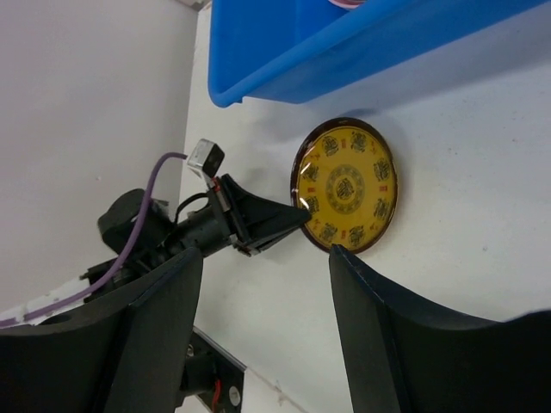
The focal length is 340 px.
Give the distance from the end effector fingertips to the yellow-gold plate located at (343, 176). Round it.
25 centimetres
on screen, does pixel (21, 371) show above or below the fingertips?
below
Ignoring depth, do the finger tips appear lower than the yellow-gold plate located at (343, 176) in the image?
yes
